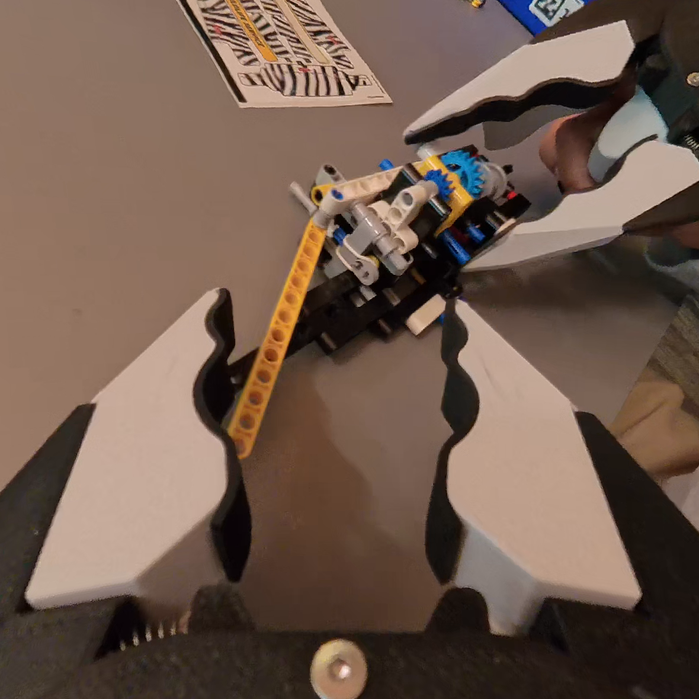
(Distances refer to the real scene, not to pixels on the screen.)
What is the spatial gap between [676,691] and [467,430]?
5.3 cm

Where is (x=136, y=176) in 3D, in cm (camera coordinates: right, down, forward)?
(-8.6, -7.0, 19.2)

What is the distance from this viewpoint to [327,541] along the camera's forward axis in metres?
0.16

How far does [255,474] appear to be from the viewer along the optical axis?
0.16 meters

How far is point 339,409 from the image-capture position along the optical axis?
0.18 meters

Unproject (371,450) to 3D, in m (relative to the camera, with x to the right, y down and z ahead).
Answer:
(0.008, 0.038, 0.181)

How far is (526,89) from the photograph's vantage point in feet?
0.66

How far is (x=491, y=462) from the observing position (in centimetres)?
8.0

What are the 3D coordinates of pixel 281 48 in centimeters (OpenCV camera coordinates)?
(-3.9, -17.4, 27.5)

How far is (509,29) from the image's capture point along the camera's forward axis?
1.429 ft

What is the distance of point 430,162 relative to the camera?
0.618 ft

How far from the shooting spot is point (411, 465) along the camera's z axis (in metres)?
0.19

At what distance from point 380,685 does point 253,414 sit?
101mm

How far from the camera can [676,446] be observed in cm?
28.6
